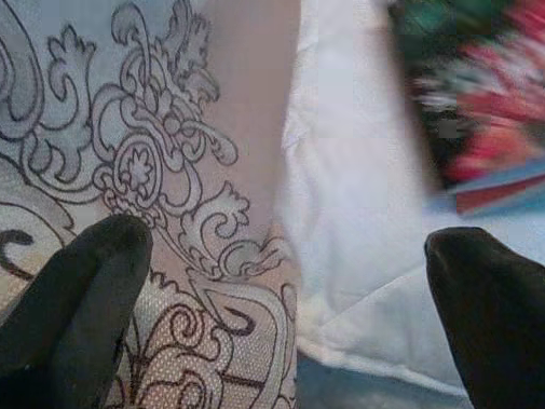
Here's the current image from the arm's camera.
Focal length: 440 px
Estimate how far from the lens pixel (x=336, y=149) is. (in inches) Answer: 11.4 in.
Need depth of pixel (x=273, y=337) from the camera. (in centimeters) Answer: 18.9 cm.
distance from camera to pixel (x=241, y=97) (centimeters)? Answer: 27.6 cm.
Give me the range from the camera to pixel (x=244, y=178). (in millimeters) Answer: 244 mm.
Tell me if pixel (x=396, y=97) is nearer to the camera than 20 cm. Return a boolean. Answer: False
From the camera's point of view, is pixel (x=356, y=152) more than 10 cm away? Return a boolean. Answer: True
